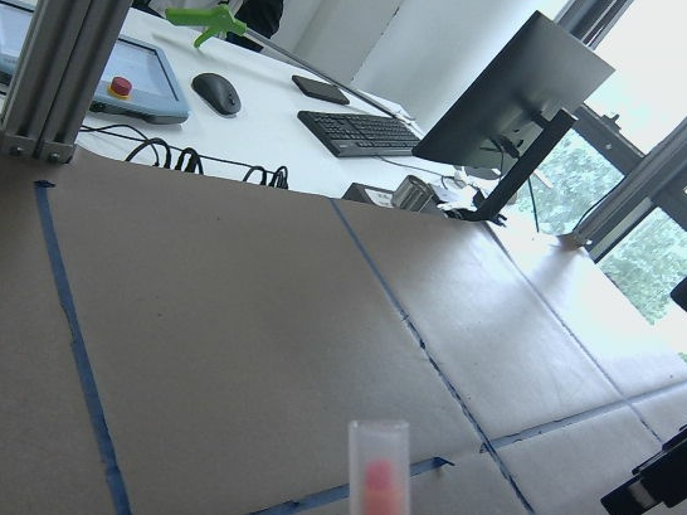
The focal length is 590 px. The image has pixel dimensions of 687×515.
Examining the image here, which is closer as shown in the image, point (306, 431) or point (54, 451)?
point (54, 451)

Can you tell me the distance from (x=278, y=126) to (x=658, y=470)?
37.62 inches

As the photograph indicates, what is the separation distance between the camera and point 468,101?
1.028 m

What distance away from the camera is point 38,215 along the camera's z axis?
50.9 centimetres

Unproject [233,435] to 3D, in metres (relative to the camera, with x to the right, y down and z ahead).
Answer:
(-0.086, 0.138, 0.459)

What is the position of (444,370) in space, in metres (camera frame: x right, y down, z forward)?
(0.119, 0.133, 0.694)

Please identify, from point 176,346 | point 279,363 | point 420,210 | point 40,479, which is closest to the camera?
point 40,479

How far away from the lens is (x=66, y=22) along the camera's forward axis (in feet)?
1.548

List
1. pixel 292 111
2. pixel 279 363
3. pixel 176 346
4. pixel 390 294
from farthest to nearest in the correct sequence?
pixel 292 111
pixel 390 294
pixel 279 363
pixel 176 346

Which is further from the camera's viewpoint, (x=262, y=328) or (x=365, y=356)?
(x=365, y=356)

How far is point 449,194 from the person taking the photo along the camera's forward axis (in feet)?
4.546

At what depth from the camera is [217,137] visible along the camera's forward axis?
39.69 inches

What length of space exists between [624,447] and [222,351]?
0.595 meters

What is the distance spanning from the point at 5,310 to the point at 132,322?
0.309 ft

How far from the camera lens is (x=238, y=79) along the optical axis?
1.245 metres

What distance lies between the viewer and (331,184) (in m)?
1.128

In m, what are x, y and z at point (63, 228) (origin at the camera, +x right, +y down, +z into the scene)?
(-0.247, -0.026, 0.515)

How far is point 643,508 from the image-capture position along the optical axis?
15.93 inches

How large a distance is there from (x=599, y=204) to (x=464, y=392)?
0.817 meters

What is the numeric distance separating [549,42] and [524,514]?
0.800 metres

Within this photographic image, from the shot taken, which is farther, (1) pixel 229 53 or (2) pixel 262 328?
(1) pixel 229 53

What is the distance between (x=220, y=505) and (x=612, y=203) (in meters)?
1.158

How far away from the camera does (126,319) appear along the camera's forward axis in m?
0.482
